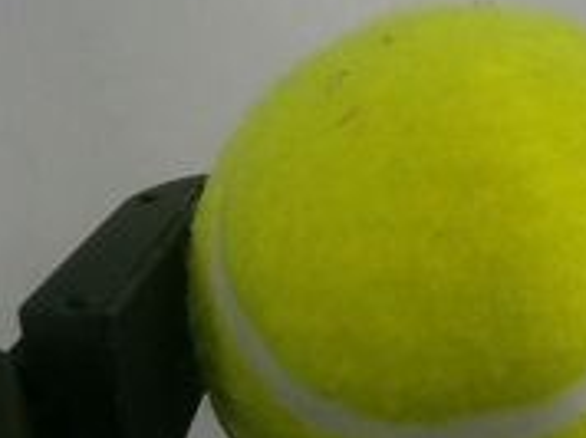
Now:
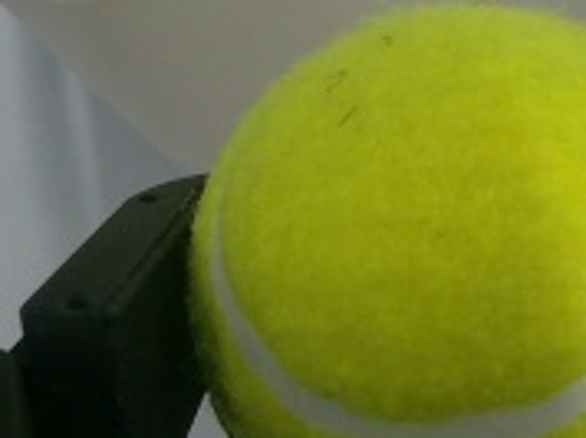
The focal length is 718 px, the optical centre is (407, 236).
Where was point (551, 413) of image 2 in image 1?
moved
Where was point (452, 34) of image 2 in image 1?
moved
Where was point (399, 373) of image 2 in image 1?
moved
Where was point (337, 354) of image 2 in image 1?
moved
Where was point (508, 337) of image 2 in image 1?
moved
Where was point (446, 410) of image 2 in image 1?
moved
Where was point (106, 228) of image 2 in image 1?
on the gripper
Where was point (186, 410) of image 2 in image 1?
on the gripper
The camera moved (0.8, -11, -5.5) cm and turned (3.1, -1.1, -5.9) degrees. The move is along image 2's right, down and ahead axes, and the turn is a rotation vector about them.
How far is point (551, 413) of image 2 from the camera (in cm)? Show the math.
Match in image 1: it moved, so can't triangulate
Depth ≈ 6.5 cm
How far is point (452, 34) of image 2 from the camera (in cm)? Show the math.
Match in image 1: it moved, so can't triangulate
Depth ≈ 7.9 cm
